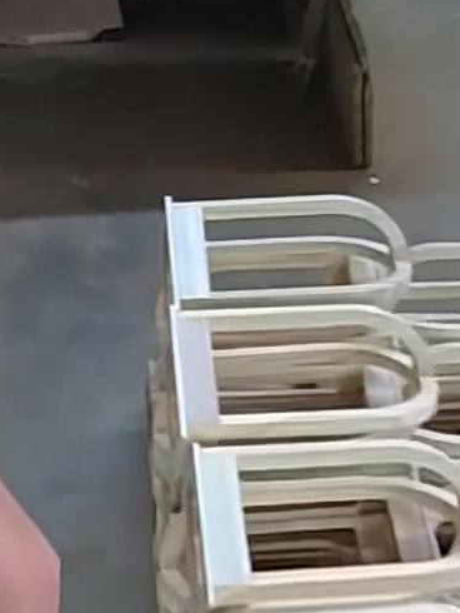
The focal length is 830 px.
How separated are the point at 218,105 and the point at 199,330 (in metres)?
0.920

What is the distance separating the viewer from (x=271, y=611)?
691 mm

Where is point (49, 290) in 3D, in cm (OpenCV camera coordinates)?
(-33.1, -2.9, 151.6)

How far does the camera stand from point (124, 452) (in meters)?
1.340

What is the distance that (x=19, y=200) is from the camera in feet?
5.315

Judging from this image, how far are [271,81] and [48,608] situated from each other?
1.370 m

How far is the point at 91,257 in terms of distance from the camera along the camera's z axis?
1568 mm

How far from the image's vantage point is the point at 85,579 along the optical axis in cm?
129.2

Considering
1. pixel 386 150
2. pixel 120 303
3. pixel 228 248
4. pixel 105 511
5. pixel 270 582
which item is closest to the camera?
pixel 270 582

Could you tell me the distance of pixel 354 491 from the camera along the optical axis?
2.795 ft

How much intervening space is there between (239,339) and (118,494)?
0.508 metres

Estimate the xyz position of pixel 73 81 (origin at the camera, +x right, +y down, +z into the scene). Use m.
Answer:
(-0.316, -0.450, 1.614)

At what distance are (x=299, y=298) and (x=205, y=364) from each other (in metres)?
0.110

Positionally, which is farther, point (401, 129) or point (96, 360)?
point (401, 129)

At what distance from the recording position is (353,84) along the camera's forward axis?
1486 mm

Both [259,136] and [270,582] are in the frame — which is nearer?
[270,582]

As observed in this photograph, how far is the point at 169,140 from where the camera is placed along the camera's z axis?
5.378 feet

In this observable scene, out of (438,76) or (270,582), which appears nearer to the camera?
(270,582)

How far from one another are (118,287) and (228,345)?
67.4 centimetres

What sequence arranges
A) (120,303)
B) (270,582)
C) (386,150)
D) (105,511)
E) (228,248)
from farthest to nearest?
(386,150) → (120,303) → (105,511) → (228,248) → (270,582)

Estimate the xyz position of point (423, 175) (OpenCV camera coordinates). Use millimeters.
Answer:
(417, -286, 1825)

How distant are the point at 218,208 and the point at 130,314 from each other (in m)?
0.709

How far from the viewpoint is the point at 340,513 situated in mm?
944
